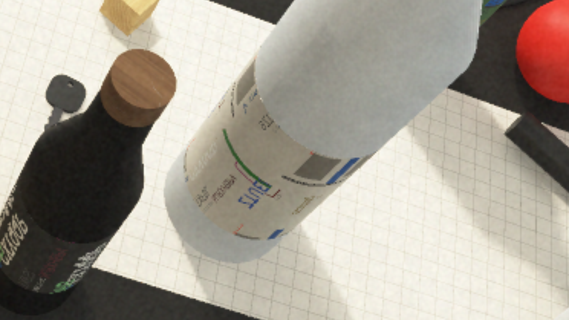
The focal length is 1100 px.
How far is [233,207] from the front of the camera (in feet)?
2.155

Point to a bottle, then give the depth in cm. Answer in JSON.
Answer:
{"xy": [77, 189], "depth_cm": 51.7}

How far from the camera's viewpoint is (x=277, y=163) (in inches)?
23.89

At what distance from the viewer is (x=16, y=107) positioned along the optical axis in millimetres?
701

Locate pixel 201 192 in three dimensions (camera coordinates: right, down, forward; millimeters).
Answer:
(-51, 20, 669)

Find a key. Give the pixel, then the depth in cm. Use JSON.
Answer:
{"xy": [63, 97], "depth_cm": 71.7}

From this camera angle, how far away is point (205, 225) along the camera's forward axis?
2.249 ft

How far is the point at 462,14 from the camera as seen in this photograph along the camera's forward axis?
517 mm

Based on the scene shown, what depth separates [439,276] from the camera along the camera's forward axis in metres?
0.783

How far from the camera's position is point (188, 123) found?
0.752 m

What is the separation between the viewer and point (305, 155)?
59.3 cm
